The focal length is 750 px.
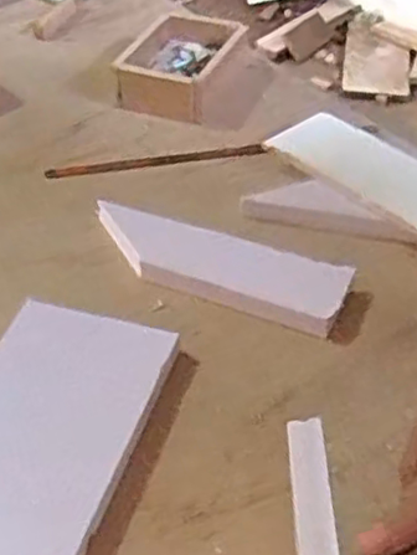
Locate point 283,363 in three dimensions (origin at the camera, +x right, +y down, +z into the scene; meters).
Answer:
(0.052, 0.061, 0.527)

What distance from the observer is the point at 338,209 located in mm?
625

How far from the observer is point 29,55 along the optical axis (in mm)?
851

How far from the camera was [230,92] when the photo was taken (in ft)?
2.555

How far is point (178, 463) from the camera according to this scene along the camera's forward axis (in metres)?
0.462

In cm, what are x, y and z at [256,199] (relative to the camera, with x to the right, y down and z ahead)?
(3.8, -6.2, 63.4)

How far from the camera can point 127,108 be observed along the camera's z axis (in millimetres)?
760

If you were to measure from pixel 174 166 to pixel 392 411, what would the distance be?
317 mm

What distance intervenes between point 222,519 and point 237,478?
0.102 ft

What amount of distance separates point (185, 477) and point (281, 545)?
2.84 inches

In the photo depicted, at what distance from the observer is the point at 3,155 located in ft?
2.355

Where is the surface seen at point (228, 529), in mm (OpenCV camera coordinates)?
(12, 148, 428)

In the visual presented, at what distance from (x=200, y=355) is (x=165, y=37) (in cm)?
41.2

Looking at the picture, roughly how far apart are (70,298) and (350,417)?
22.9cm

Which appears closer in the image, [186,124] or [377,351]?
[377,351]

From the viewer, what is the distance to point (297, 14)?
98.24 inches

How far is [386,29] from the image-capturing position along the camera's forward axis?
7.747 feet

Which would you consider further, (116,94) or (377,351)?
(116,94)

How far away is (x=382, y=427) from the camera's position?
0.482m

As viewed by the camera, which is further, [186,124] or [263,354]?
[186,124]

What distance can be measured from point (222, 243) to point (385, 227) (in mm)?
131
